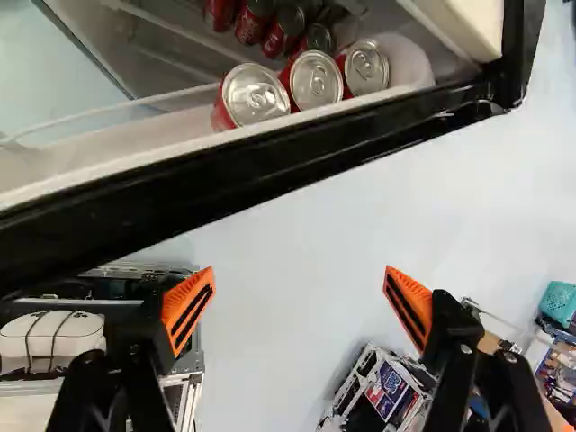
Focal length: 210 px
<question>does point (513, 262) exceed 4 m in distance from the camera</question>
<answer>no</answer>
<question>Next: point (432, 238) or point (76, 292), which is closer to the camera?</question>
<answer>point (76, 292)</answer>
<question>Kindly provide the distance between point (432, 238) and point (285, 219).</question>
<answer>1.14 m</answer>
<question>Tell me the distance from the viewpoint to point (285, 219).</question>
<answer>1.01 m</answer>
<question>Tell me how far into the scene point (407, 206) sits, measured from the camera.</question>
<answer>1.33 m</answer>
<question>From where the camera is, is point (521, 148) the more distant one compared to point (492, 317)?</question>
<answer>no</answer>
